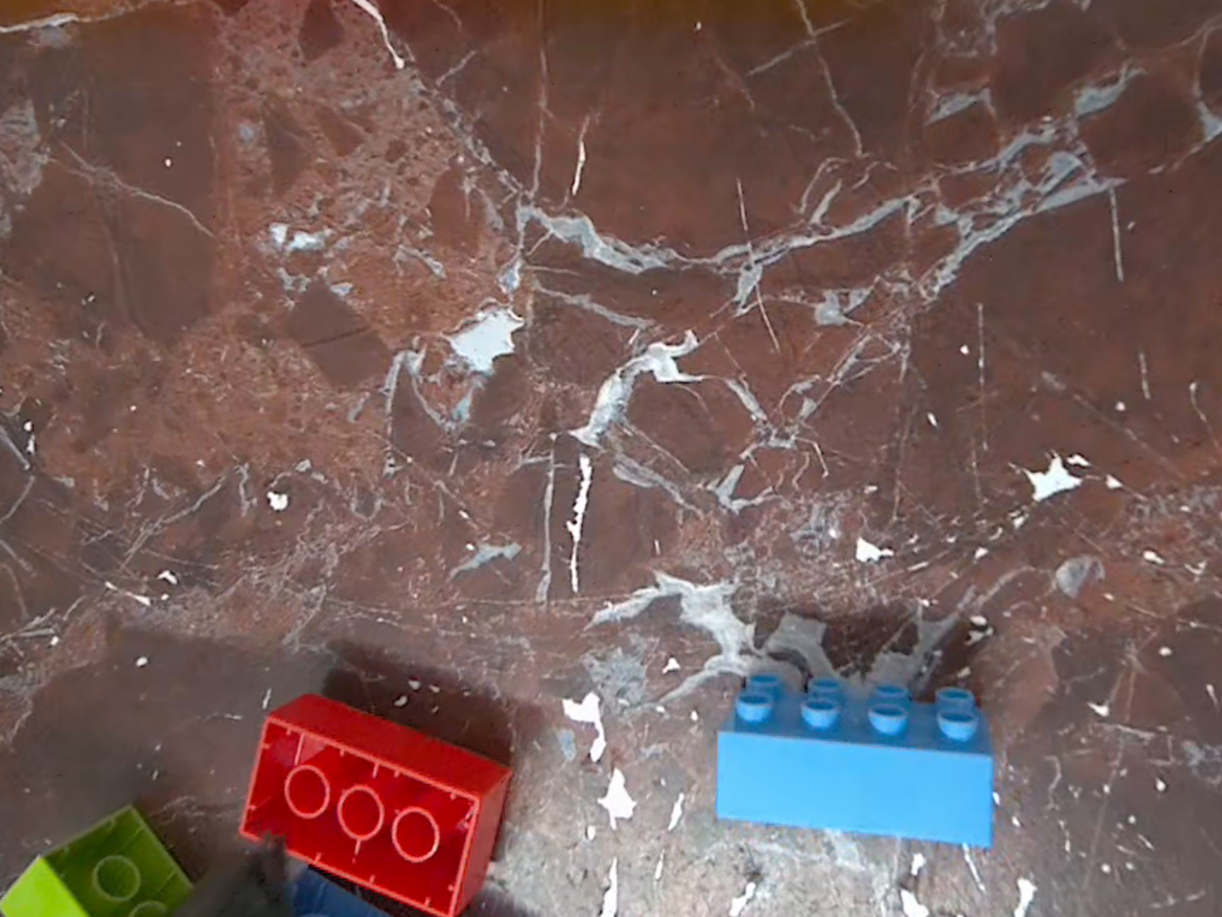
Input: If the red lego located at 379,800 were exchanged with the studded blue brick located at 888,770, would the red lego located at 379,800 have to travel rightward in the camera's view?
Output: yes
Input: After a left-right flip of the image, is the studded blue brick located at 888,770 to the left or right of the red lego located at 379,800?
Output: left
